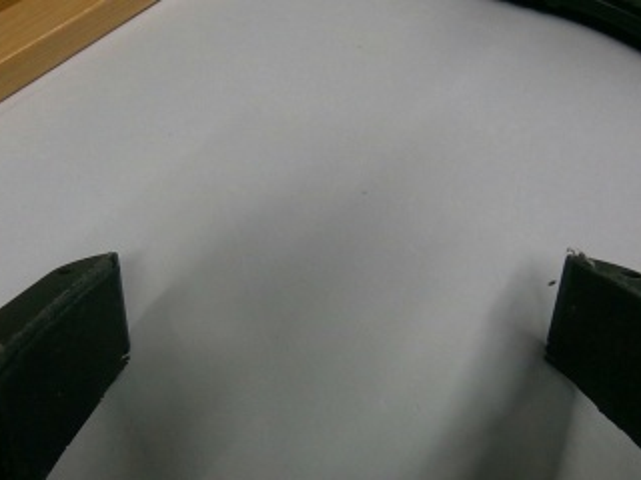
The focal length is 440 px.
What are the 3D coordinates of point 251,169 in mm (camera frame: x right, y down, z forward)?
(-20, -20, 123)

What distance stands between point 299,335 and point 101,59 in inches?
4.36

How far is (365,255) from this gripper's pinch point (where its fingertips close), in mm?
9

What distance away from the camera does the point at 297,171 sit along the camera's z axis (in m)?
0.124

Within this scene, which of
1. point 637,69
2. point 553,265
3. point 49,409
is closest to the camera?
point 49,409

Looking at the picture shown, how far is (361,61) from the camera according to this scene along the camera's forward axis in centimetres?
14.2

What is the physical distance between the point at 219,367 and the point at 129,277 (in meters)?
0.033

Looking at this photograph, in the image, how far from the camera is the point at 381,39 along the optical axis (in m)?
0.147

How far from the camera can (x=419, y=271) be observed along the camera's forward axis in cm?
11.3

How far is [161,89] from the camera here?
0.134 meters

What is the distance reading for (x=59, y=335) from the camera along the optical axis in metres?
0.064

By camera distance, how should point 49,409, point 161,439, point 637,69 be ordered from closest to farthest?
point 49,409 → point 161,439 → point 637,69

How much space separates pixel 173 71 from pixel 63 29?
0.035 metres

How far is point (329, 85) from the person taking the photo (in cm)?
13.7

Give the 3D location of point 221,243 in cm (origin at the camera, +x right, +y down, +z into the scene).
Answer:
(-2.6, 0.1, 11.3)

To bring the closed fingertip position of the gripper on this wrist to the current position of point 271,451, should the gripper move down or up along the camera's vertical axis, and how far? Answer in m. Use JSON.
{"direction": "down", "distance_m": 0.038}

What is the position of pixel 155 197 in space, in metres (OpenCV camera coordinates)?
(-0.046, -0.012, 0.118)

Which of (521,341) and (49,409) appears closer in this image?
(49,409)

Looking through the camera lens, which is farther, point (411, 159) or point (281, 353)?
point (411, 159)

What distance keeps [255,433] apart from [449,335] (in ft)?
0.167

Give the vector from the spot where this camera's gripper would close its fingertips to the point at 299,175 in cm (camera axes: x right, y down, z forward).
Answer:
(-1.0, -2.6, 0.9)

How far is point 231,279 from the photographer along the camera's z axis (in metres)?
0.109

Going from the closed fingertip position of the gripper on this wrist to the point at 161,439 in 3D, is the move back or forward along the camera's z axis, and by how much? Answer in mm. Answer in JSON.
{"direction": "back", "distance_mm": 21}

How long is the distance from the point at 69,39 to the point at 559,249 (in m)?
0.157

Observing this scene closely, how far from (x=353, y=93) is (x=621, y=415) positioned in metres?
0.105

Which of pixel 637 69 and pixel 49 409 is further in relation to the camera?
pixel 637 69

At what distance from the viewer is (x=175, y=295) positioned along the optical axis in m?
0.107
